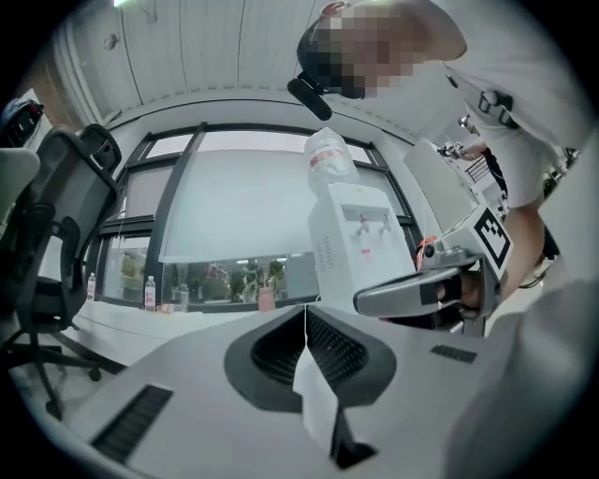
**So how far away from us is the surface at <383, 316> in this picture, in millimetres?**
I'd estimate 115mm.

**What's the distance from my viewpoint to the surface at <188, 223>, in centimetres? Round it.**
Somewhere near 100cm.

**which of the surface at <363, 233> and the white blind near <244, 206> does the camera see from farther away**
I think the white blind near <244, 206>.

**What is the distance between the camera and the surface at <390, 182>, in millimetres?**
1709mm from the camera.

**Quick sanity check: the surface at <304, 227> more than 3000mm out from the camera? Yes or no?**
No.

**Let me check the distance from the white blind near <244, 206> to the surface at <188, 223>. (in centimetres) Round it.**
About 50cm, straight-line.

